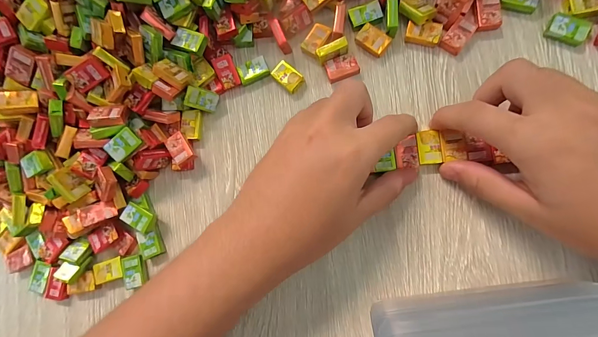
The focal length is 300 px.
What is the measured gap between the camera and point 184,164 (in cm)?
25.2

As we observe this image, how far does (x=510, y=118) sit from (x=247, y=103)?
0.192m

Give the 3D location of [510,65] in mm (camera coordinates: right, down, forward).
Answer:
(132, -64, 187)

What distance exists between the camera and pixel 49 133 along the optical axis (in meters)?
0.238

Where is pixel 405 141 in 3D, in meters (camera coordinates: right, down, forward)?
(0.081, -0.020, 0.227)

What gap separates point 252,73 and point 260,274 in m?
0.165

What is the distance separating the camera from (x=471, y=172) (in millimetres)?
202

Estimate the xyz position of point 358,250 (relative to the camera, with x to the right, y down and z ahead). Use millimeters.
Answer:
(46, 63, 230)

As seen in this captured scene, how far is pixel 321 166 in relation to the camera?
17.6 cm

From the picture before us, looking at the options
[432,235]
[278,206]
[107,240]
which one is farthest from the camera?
[107,240]

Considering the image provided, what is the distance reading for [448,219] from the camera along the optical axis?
222 millimetres

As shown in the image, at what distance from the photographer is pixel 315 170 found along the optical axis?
0.580 feet

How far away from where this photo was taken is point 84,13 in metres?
0.233

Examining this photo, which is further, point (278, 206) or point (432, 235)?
point (432, 235)

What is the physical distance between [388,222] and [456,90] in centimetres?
11.6

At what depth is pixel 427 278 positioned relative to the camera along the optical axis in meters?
0.219

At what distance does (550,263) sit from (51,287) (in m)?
0.393

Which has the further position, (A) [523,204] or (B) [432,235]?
(B) [432,235]

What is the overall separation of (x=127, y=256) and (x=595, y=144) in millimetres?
326

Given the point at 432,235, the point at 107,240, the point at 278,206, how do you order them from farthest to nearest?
the point at 107,240, the point at 432,235, the point at 278,206

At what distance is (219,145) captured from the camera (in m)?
0.261

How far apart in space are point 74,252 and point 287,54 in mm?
245

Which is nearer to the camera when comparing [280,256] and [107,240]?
[280,256]
